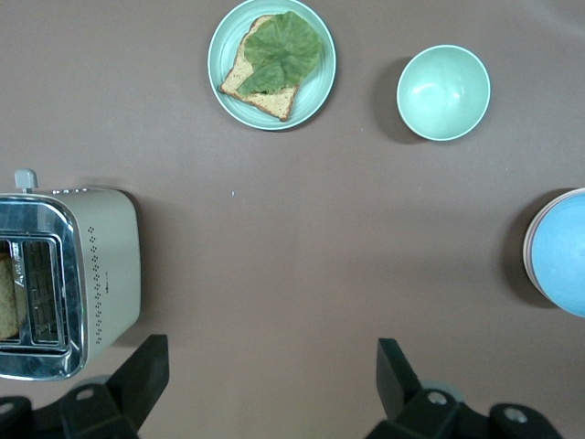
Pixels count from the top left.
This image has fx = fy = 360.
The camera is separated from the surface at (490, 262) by 23.6 in.
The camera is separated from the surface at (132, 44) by 22.6 in.
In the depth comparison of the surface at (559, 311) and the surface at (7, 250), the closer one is the surface at (7, 250).
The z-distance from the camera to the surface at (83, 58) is 22.8 in.
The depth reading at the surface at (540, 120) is 22.2 in.
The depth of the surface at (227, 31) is 21.9 in.
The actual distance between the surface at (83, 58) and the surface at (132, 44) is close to 3.4 in.
